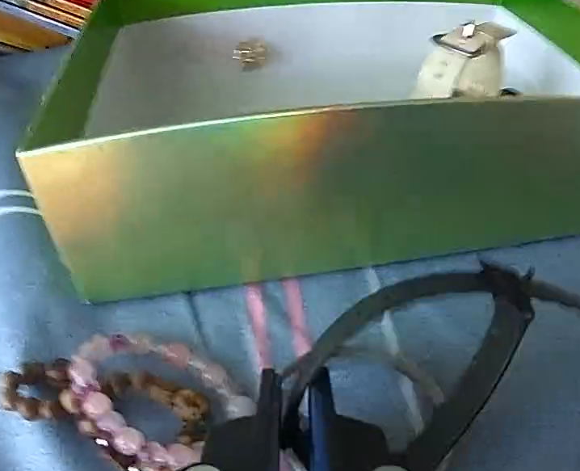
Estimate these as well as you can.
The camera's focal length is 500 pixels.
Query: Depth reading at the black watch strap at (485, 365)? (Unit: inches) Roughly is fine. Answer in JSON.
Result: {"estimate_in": 5}
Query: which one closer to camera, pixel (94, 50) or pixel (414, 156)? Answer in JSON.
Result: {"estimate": "pixel (414, 156)"}
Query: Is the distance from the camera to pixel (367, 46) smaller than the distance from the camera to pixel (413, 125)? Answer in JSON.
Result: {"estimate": false}
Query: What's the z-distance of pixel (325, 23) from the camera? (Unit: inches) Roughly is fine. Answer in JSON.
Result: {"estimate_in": 12}
